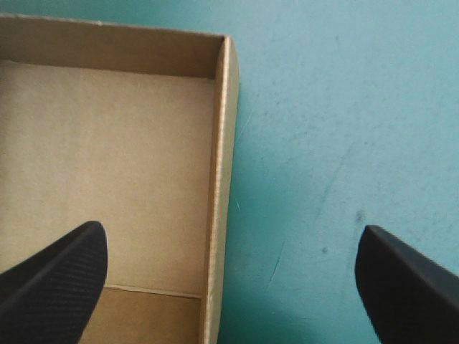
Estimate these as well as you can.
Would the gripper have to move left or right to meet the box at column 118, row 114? left
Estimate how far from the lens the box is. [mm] roughly 289 millimetres
